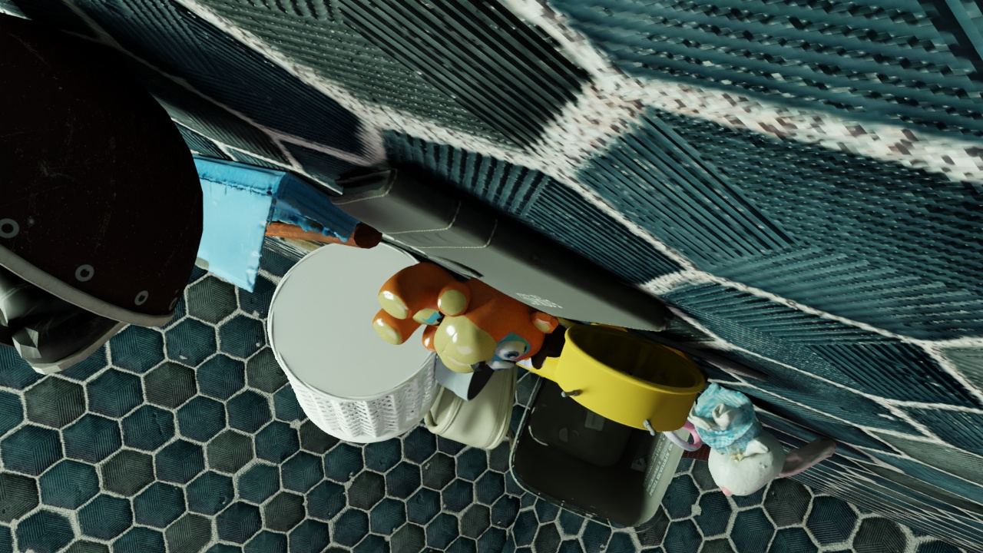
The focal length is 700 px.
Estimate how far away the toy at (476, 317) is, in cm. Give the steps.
Edges: (380, 288), (543, 361)
True size ~ 16.2 cm
Size in pixels = sqrt((543 - 380)**2 + (361 - 288)**2) = 179 px
Distance from the camera = focal length * true size / size in pixels = 700 * 16.2 / 179 = 63.4 cm
